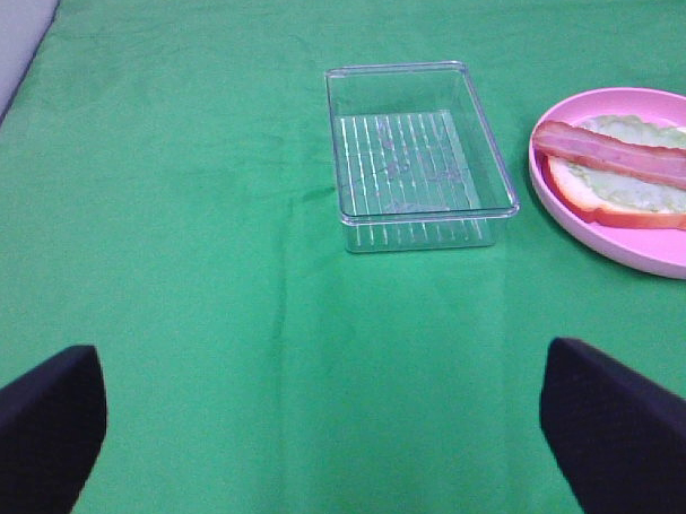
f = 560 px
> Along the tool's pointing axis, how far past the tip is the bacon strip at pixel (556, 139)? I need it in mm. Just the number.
377
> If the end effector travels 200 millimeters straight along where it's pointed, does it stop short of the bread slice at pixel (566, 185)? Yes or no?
yes
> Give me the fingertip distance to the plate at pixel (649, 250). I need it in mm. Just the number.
409
